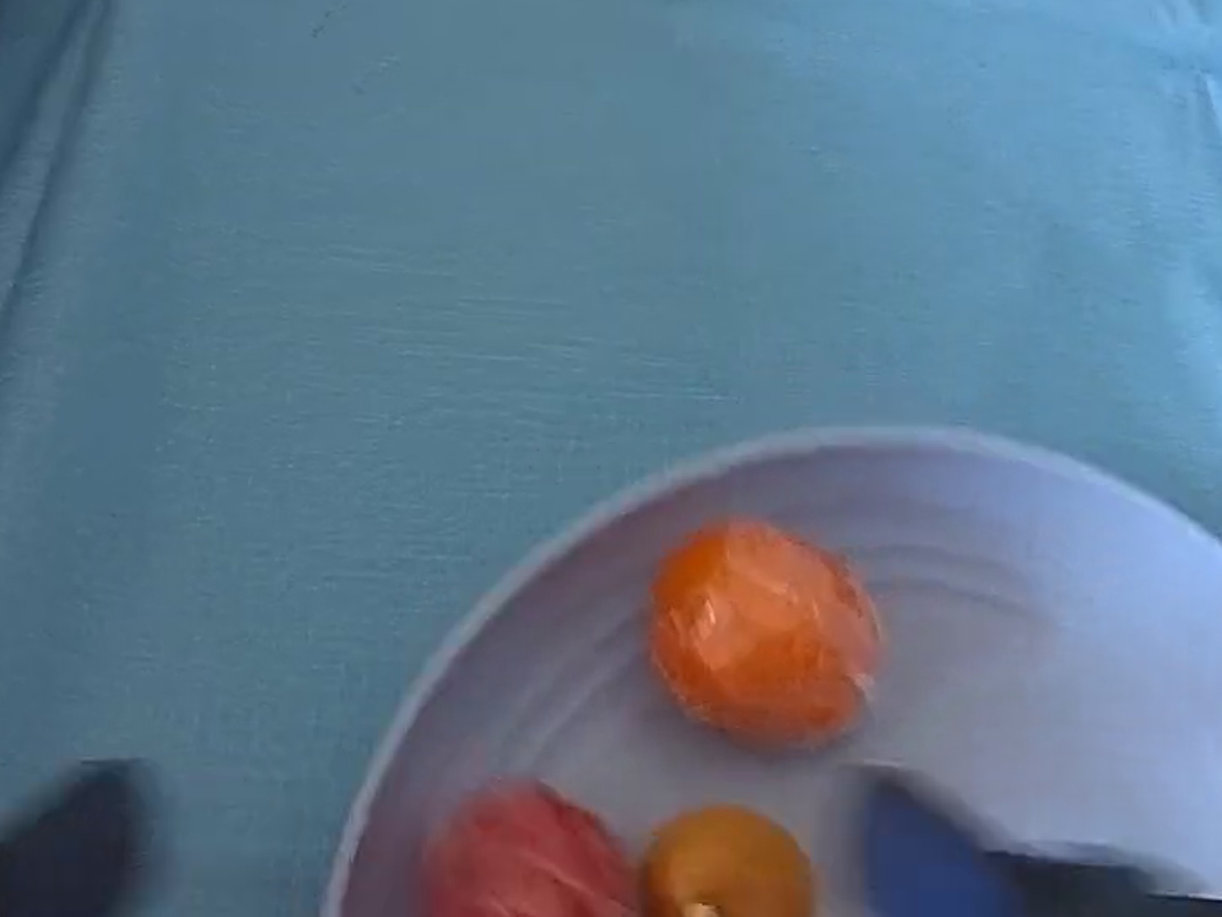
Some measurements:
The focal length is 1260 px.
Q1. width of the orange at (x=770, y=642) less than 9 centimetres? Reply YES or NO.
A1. YES

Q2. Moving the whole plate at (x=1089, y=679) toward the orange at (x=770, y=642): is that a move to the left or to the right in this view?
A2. left

